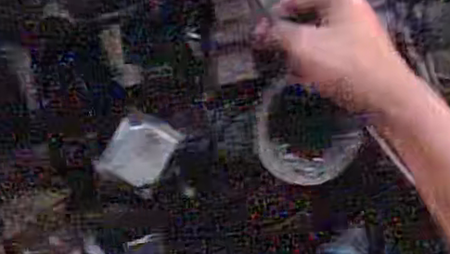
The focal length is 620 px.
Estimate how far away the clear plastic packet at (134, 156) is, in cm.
72.2
